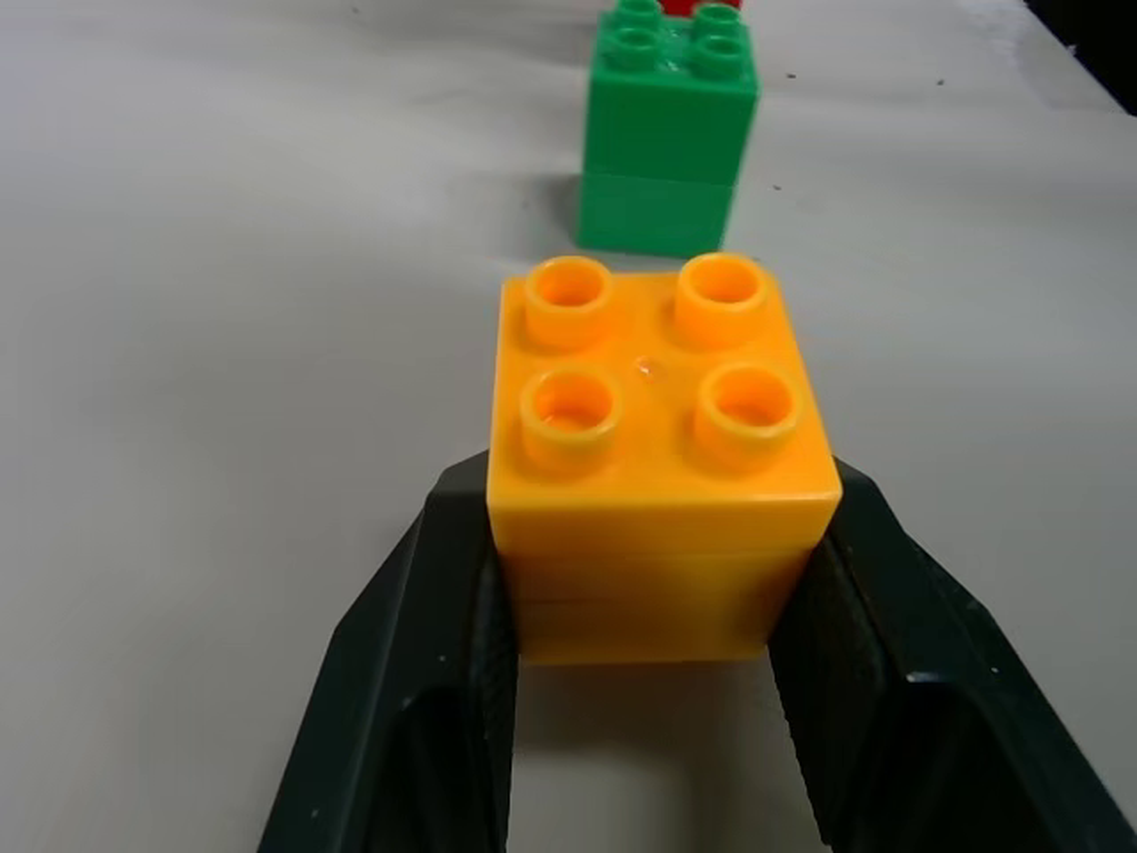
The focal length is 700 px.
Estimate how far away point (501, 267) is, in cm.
15.1
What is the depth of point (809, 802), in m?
0.076
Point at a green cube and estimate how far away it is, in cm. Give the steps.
Location: (672, 87)
Endpoints: (591, 84), (757, 97)
Size in pixels = sqrt((757 - 591)^2 + (97 - 84)^2) = 167 px
True size ≈ 3.0 cm
Depth = focal length * true size / size in pixels = 700 * 3.0 / 167 = 12.6 cm
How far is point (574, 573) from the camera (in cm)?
7.2
